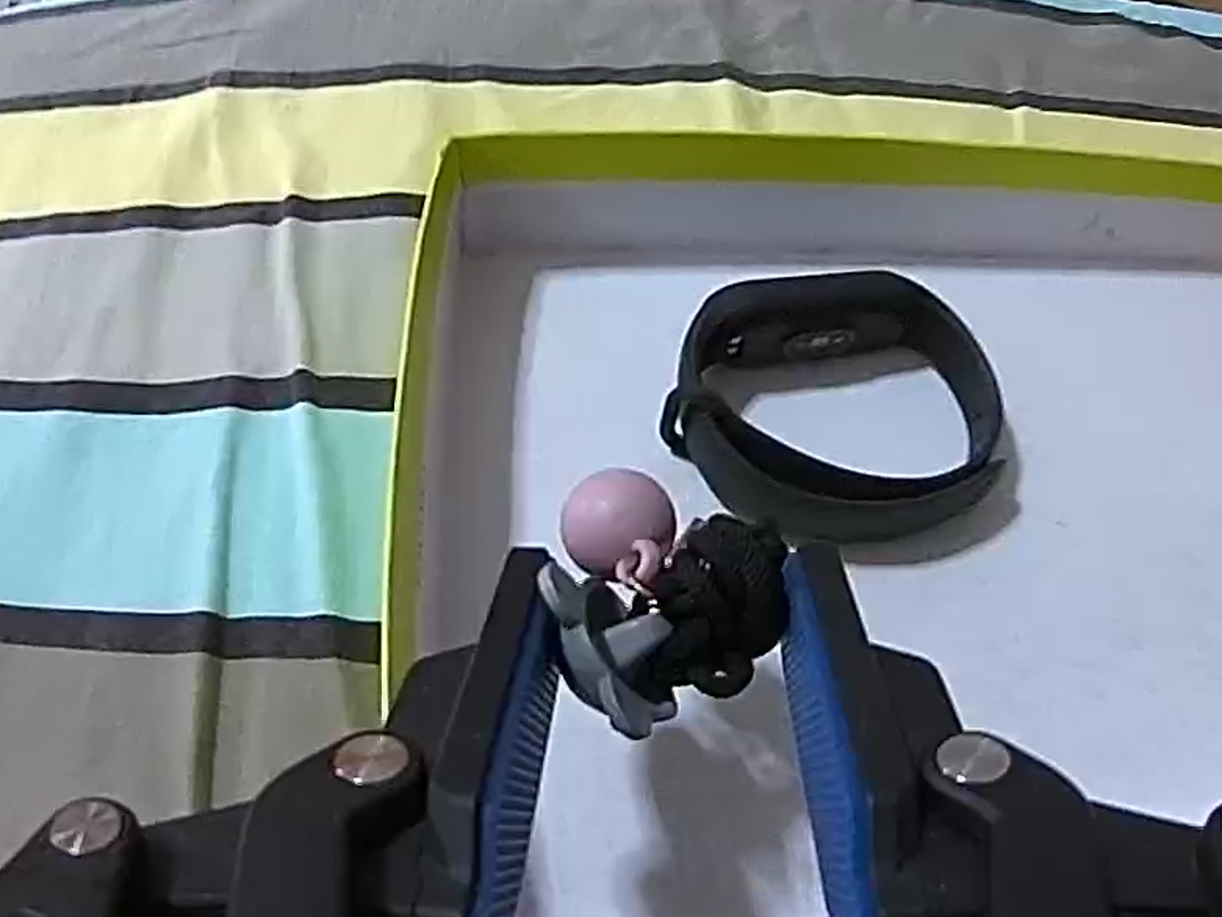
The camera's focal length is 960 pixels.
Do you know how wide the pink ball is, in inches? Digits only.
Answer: 0.6
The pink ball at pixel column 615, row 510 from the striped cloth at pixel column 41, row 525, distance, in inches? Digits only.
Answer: 4.8
